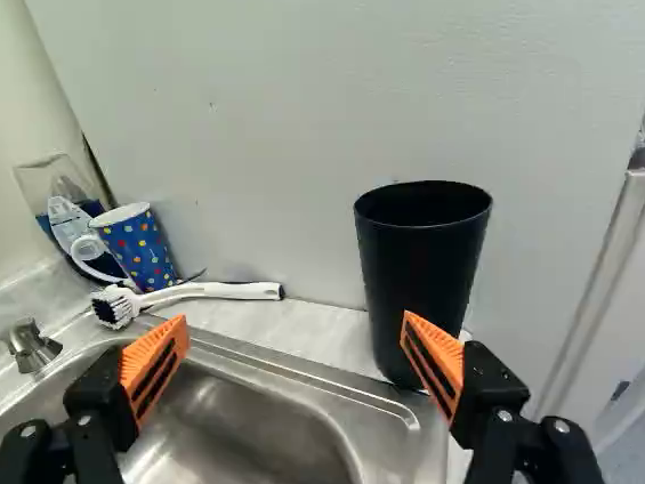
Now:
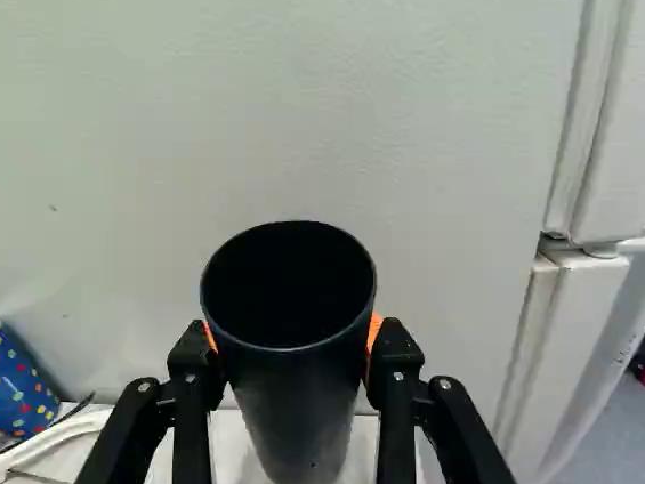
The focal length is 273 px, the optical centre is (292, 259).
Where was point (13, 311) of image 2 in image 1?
[160, 196]
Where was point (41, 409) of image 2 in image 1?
[166, 276]
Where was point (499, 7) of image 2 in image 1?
out of view
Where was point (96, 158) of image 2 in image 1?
[250, 58]
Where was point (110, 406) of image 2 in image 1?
[216, 281]
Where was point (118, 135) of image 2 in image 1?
[271, 37]
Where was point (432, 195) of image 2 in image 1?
[534, 86]
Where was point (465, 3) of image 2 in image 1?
out of view
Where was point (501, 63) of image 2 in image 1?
out of view
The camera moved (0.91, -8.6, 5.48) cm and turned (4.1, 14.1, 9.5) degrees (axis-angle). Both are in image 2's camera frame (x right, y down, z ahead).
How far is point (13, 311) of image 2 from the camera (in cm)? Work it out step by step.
In image 1: (160, 196)
Lens distortion: small
With the camera's turn undone = (160, 196) rotated by (-4.1, -14.1, -9.5) degrees = (57, 239)
Parallax in y = 239 - 311 = -72 px
Pixels from centre = 239 - 259 = -20 px
Depth = (focal length · move down - pixels from centre · move ahead) / parallax = (273 · (-8.6) - (-20) · 5.48) / (-72) = (-2347.8 - (-109.6)) / (-72) = -2238.2 / (-72) = 31.1 cm
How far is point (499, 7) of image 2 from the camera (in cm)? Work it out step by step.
In image 1: out of view, so can't triangulate
Estimated depth ≈ 12.2 cm
